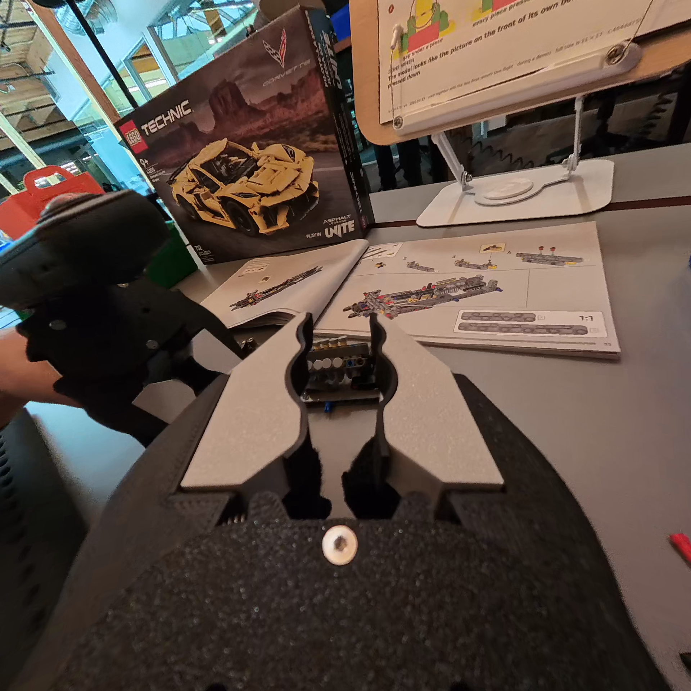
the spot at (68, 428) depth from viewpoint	34.1 cm
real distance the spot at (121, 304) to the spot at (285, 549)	18.9 cm
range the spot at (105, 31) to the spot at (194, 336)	736.5 cm
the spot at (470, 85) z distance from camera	29.6 cm
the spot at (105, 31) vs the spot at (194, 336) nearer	the spot at (194, 336)
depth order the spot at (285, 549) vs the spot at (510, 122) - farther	the spot at (510, 122)
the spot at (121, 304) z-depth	17.6 cm
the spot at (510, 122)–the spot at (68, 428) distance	415.9 cm
